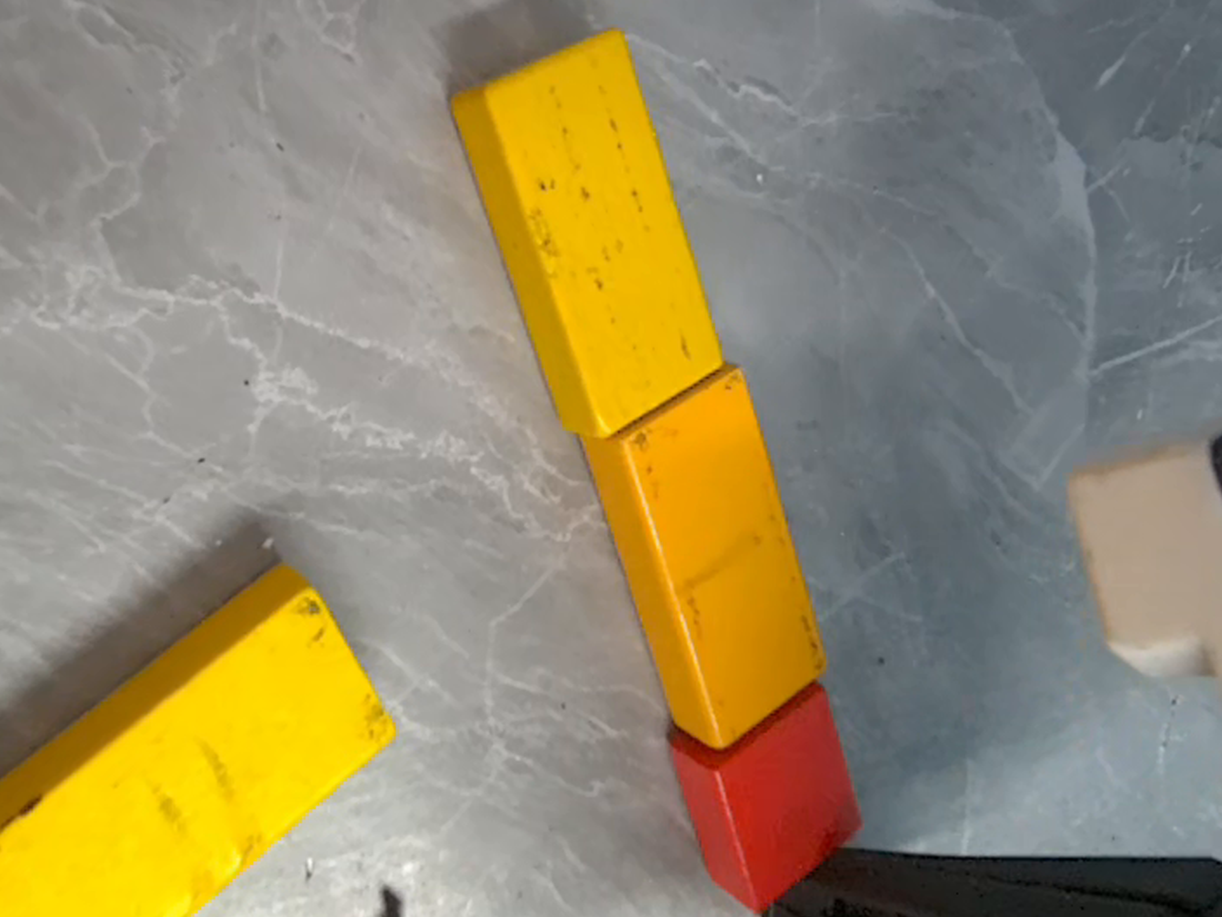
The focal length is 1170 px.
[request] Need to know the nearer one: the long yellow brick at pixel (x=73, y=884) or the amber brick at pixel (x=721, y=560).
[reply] the long yellow brick
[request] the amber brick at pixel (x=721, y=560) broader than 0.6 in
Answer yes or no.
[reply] yes
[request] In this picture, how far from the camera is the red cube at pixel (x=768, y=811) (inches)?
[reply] approx. 8.8 in
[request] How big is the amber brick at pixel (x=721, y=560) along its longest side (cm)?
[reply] approx. 6.1 cm
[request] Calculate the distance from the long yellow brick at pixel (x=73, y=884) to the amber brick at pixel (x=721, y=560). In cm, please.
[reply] approx. 11.8 cm
